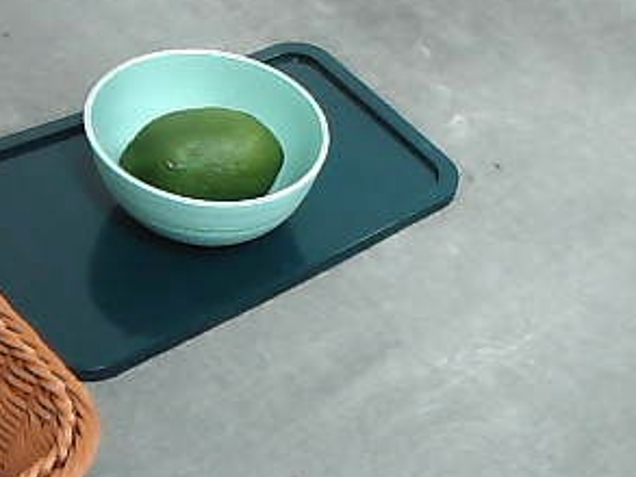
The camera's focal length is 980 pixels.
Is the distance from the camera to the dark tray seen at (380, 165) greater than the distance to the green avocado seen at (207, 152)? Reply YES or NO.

YES

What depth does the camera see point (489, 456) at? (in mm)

458 mm

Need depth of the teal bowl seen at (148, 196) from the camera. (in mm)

484 mm

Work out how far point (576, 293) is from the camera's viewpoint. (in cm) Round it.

54 cm

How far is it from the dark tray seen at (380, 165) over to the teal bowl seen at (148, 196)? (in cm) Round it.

16 cm

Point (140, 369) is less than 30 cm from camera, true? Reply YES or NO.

NO

